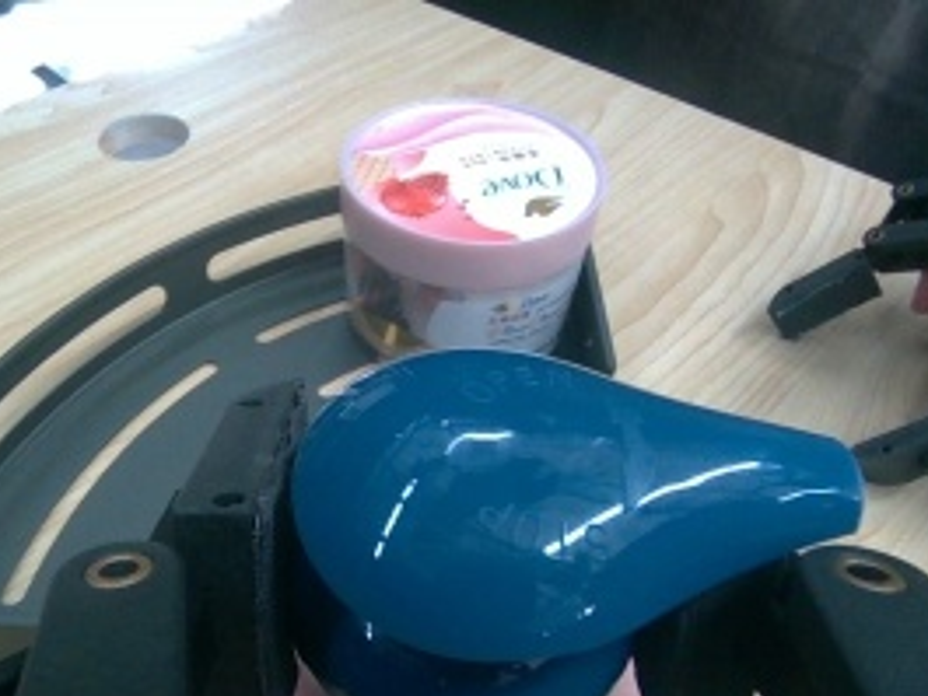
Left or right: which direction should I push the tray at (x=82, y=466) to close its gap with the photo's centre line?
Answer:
right
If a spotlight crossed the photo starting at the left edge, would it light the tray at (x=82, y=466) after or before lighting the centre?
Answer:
before
